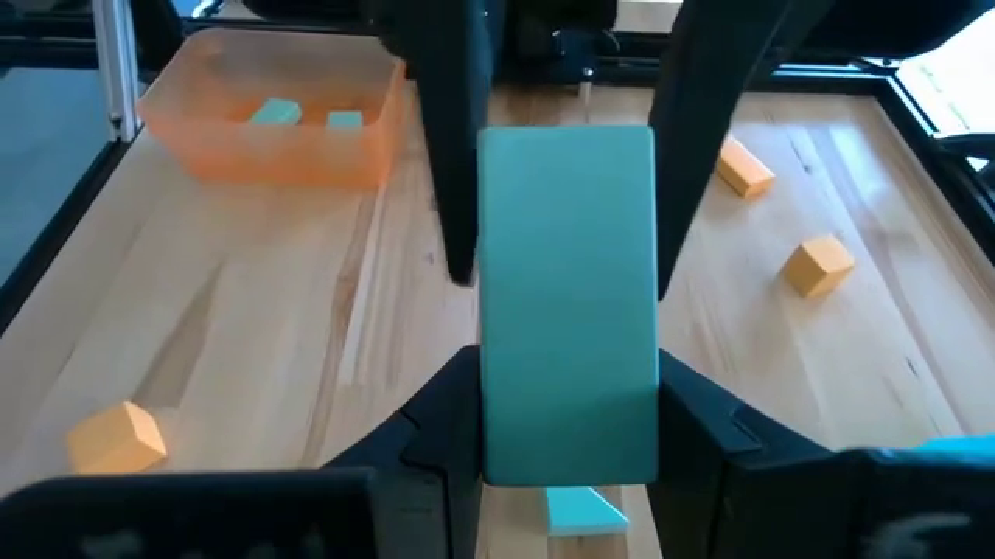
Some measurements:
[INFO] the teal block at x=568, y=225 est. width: 0.029 m.
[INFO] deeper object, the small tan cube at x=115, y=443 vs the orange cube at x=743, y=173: The orange cube.
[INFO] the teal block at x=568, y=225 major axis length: 0.059 m.
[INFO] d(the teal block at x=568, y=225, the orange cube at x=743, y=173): 0.404 m.
